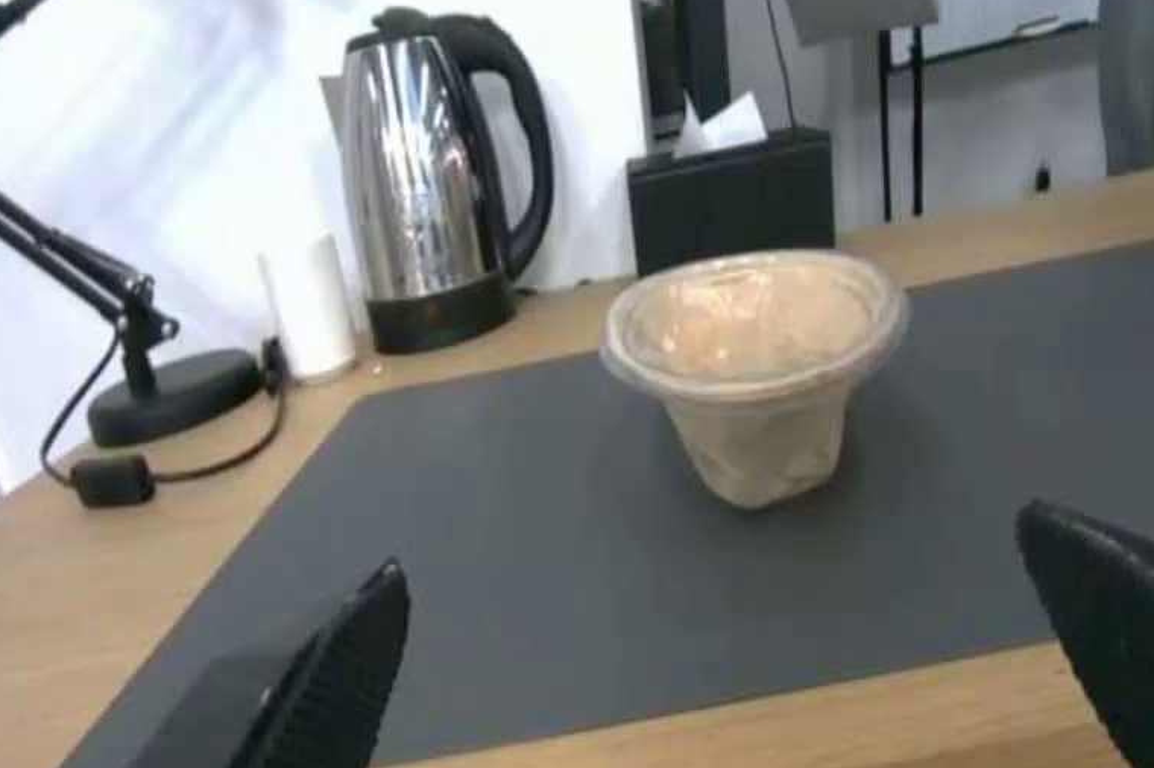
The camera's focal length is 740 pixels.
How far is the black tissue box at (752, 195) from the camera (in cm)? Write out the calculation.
Physical size ≈ 19.7 cm
Edges: (632, 214), (831, 184)
Size in pixels = √((831 - 632)² + (214 - 184)²) = 201 px
Depth = focal length · physical size / size in pixels = 740 · 19.7 / 201 = 72.5 cm
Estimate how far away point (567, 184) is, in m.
0.828
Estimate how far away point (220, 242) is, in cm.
83.4
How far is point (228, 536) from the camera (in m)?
0.447
